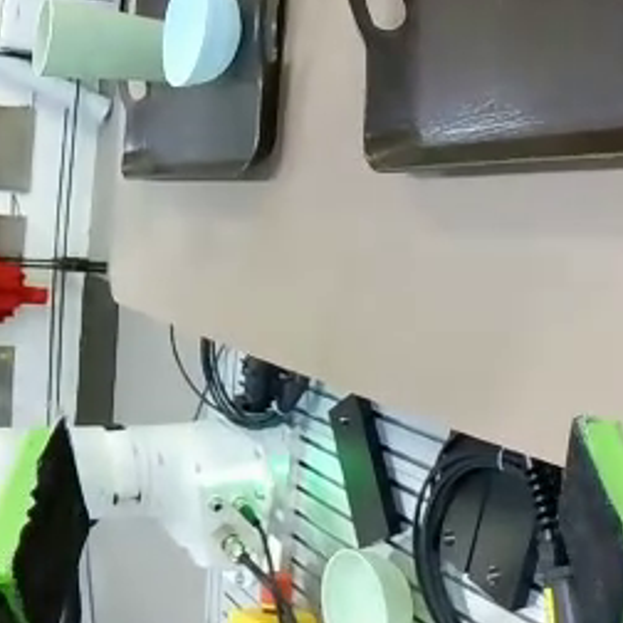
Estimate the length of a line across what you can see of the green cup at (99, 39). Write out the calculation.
Real span ≈ 7.7 cm
Endpoints: (98, 77), (101, 5)
Apparent span = √((101 - 98)² + (77 - 5)²) = 72 px
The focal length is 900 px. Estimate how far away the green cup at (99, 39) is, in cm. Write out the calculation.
Distance = focal length × real span / apparent span = 900 × 7.7 / 72 = 96.2 cm
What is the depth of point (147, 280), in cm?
106.3
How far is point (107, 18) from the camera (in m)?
0.926
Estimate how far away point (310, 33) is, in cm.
74.2
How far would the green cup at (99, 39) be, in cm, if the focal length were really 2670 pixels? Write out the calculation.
Distance = focal length × real span / apparent span = 2670 × 7.7 / 72 = 285.5 cm
